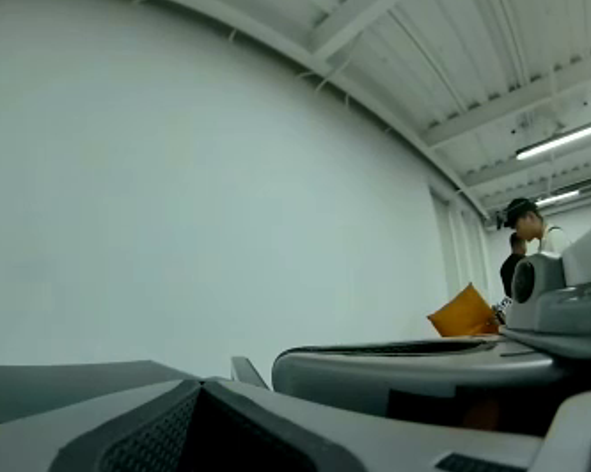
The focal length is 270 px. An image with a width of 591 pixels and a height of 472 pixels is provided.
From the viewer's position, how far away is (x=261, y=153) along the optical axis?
1.31m

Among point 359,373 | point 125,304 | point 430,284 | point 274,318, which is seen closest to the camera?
point 359,373

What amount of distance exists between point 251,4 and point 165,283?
168.0 centimetres

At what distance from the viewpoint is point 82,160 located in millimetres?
674

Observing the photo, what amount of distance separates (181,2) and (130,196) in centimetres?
115.8

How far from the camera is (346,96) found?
2201mm

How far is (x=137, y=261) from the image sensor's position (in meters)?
0.75

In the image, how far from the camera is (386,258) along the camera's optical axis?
2.05 metres

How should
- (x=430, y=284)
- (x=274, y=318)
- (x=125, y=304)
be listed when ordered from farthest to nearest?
(x=430, y=284), (x=274, y=318), (x=125, y=304)

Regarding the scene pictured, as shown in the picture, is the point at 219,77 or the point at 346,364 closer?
the point at 346,364

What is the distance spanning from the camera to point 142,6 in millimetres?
1006

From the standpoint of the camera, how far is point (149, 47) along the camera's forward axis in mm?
977

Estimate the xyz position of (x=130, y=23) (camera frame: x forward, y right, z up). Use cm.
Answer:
(92.8, -68.8, 104.7)

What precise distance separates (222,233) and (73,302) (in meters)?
0.60

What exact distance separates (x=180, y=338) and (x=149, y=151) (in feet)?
2.28

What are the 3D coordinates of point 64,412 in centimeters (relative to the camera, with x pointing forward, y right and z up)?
(5.3, -6.8, -5.8)

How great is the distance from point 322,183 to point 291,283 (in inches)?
26.12

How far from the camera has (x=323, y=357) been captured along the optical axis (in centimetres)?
10.2

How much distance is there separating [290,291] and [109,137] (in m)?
0.99

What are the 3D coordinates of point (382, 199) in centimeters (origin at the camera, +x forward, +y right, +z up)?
(222.8, 69.4, 28.6)

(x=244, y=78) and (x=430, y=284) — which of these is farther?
(x=430, y=284)

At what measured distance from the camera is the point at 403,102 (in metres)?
2.68
